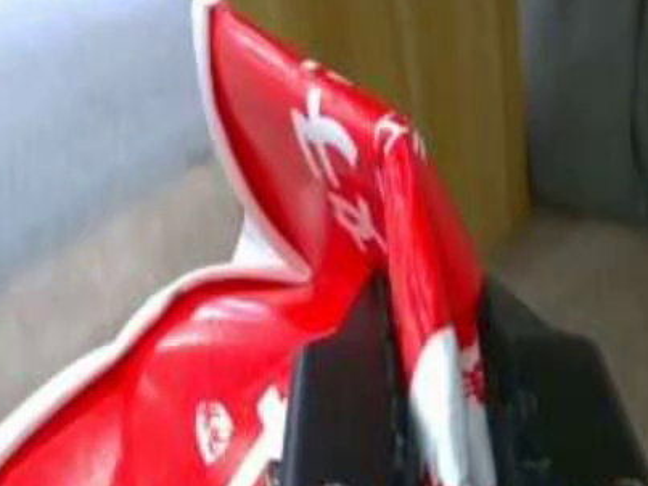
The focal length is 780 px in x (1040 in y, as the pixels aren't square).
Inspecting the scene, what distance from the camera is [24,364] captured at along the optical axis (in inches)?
41.02

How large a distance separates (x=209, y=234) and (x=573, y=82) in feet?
1.78

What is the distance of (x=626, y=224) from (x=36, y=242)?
91.4 cm

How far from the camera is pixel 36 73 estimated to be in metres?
1.96

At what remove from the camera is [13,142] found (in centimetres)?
166.7

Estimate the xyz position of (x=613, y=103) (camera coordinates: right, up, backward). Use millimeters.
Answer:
(333, 119, -895)

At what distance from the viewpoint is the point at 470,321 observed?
11.9 centimetres

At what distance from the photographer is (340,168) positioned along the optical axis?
13.7cm

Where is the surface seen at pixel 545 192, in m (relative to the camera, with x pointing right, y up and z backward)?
(0.282, 0.047, -0.987)

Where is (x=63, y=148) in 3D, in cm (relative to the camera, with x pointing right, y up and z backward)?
(-50.9, 13.5, -157.2)

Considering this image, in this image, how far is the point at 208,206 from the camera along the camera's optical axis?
48.53 inches

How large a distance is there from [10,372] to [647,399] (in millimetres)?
782

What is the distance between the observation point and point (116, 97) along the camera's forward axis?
1.71 m

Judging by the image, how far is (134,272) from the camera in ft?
3.75

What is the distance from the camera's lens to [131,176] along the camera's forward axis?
139.2cm
